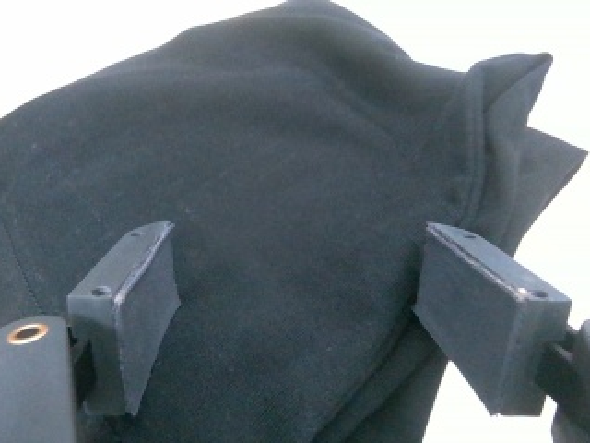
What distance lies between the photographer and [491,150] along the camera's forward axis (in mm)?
142

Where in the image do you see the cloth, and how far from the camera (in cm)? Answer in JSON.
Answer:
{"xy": [257, 185], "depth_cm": 14.0}

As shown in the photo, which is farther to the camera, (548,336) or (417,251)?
(417,251)

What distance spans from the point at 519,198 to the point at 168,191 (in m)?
0.118

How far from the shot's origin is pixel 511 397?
2.89 inches

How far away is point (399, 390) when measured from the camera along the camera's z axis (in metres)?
0.106

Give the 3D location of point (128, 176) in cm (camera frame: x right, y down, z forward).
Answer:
(-5.9, -1.6, 13.7)

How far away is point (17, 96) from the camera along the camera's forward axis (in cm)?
18.6

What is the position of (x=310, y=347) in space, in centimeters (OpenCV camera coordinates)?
(0.4, 3.3, 10.4)

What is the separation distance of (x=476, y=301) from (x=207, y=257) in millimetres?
74

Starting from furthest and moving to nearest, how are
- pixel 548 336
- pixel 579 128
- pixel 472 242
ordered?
pixel 579 128 → pixel 472 242 → pixel 548 336

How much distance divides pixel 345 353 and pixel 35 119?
147 millimetres

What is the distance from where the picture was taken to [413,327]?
0.112 metres

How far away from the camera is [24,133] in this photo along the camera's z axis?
0.150 meters

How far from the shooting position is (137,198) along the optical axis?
0.132 m

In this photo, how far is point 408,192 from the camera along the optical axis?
5.54 inches

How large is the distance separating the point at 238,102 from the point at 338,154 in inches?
1.75

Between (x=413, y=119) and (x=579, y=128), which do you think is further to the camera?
(x=579, y=128)
